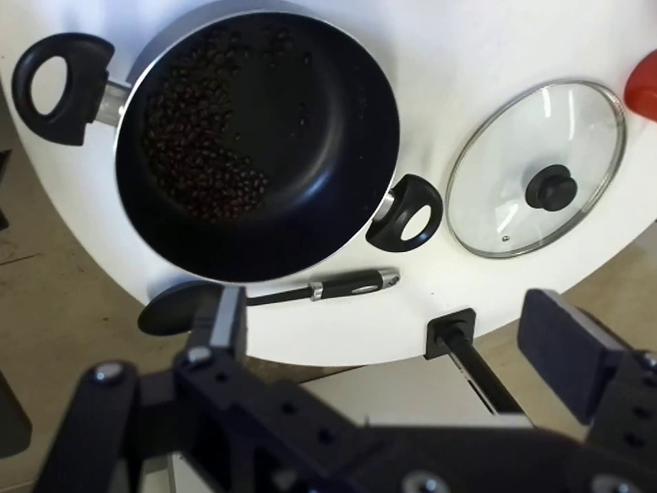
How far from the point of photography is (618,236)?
0.847 meters

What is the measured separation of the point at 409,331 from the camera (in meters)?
0.822

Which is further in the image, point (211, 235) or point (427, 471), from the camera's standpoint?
point (211, 235)

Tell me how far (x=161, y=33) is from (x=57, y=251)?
3.855 ft

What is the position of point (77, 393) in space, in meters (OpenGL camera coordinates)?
(-0.050, -0.030, -0.097)

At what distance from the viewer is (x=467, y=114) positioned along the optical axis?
59.9 centimetres

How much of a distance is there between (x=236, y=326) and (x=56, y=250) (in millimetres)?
1470

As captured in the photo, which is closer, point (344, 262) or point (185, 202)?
point (185, 202)

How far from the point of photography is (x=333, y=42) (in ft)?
1.502

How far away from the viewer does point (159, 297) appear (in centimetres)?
58.5

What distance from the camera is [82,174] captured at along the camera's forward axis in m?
0.482

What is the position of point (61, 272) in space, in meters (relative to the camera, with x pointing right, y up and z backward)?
(-0.793, -0.079, -1.436)

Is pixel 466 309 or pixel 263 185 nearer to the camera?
pixel 263 185

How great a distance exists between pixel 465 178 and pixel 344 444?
60.7 cm

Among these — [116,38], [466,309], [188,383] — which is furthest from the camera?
[466,309]

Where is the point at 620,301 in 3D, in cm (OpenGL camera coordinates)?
(133.0, -25.3, -242.1)

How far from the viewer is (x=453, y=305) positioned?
0.817 meters

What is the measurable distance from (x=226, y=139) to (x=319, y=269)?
234 mm

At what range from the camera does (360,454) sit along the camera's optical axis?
8.1 centimetres

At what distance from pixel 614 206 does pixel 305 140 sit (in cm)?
51.7

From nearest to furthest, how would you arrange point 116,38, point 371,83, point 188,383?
point 188,383
point 116,38
point 371,83

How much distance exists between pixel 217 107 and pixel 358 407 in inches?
65.27

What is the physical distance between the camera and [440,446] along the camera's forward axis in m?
0.093
